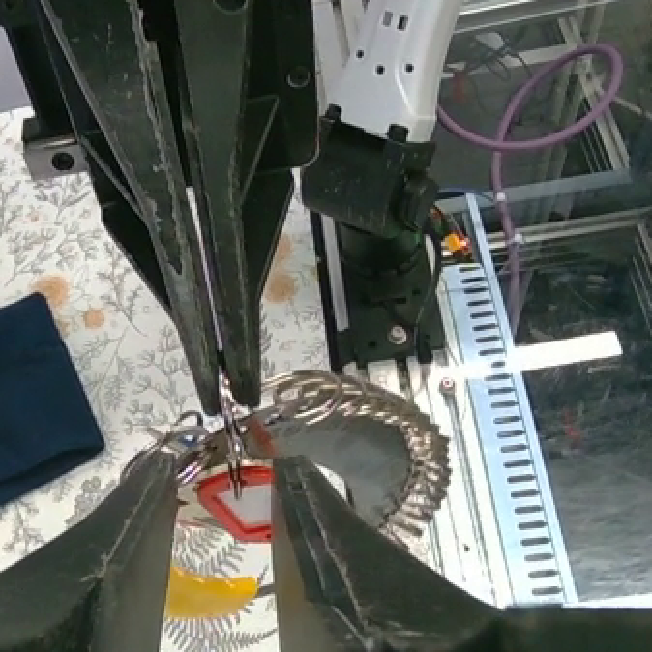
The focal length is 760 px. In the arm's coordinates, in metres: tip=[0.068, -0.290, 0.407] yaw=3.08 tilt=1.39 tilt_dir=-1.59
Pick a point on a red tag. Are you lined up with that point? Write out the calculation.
Red tag: at (242, 515)
Spot straight below the gripper: (235, 501)
Error right in the picture ≈ 0.000 m
Error up in the picture ≈ 0.000 m
Picture right, in the arm's axes = (cos(yaw), sin(yaw)) = (cos(3.08), sin(3.08)) = (-0.998, 0.062)
Picture up, in the arm's axes = (-sin(yaw), cos(yaw)) = (-0.062, -0.998)
Move = error right × picture right + error up × picture up = 0.000 × (-0.998, 0.062) + 0.000 × (-0.062, -0.998) = (0.000, 0.000) m
Target = tip + move = (0.068, -0.290) + (0.000, 0.000) = (0.068, -0.290) m
Distance to move = √(0.000² + 0.000²) = 0.000 m
Lined up (within 0.02 m)? 0.000 < 0.02, so yes
